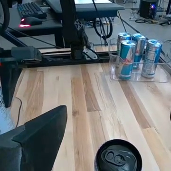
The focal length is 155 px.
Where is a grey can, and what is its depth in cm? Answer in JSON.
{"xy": [118, 156], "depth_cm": 18.3}
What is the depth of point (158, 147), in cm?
36.6
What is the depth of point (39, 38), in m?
0.947
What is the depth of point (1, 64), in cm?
24.6
